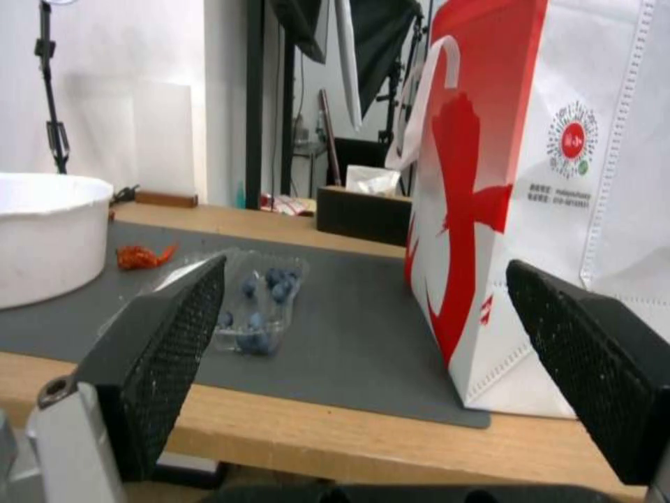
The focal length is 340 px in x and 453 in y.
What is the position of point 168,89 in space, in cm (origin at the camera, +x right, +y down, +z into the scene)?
(-40.6, -29.9, 82.1)

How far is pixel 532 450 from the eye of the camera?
0.281 meters

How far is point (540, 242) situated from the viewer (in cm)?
28.4

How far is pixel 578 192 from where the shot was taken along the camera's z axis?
277mm

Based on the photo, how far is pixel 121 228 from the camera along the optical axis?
0.684 metres

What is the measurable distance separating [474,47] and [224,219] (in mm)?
661

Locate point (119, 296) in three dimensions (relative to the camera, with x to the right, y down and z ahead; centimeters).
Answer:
(-28.7, 4.3, 44.9)

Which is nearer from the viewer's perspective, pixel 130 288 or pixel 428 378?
pixel 428 378

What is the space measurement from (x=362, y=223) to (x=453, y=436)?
0.518m

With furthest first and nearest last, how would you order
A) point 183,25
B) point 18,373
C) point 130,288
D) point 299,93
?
point 299,93
point 183,25
point 130,288
point 18,373

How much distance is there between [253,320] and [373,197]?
1.433ft

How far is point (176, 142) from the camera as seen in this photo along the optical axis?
2.811 ft

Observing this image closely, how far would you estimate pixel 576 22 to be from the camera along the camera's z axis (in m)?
0.248

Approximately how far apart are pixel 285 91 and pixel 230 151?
485mm

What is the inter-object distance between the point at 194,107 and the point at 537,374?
87.5 cm

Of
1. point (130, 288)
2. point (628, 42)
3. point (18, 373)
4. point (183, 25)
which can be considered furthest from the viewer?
point (183, 25)

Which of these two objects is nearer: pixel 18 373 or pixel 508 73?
pixel 508 73

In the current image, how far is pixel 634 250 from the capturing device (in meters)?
0.286

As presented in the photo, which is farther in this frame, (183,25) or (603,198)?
(183,25)

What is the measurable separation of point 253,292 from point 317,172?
1823mm

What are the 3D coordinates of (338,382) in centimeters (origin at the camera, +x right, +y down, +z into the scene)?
(0.3, 9.7, 34.0)

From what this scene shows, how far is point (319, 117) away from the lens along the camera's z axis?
2831 millimetres

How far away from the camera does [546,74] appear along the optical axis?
255 millimetres
